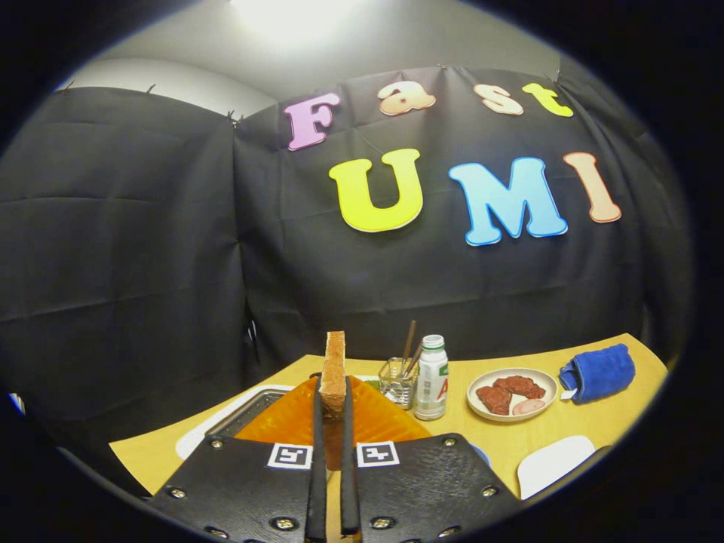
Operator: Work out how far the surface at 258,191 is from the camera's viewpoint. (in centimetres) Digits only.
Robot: 90.9
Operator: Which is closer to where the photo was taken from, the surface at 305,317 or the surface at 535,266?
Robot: surface at 535,266
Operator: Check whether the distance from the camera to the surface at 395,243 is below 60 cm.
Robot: nope
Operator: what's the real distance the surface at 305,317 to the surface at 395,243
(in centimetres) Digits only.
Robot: 43.1
